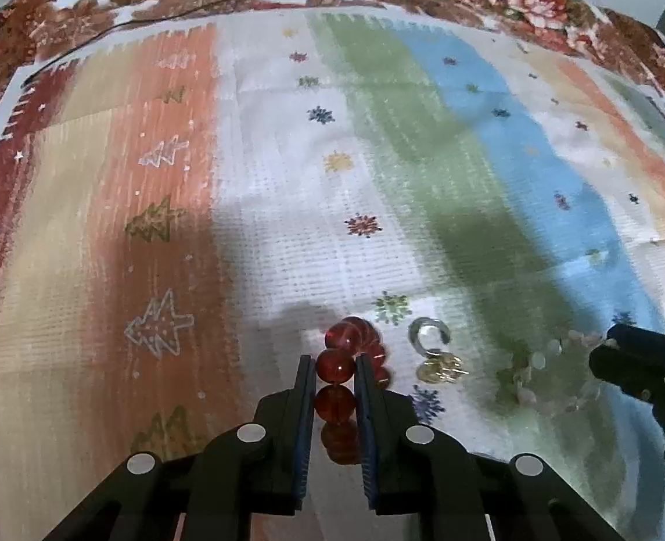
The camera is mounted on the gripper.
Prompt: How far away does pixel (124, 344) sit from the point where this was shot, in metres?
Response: 0.171 metres

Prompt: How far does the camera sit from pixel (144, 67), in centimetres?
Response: 30.5 centimetres

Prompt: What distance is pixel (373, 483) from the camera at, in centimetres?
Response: 6.8 centimetres

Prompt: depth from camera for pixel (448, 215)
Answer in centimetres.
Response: 24.4 centimetres

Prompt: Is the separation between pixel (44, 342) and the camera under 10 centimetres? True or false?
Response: false

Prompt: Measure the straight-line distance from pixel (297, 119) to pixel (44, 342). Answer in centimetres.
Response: 25.0 centimetres

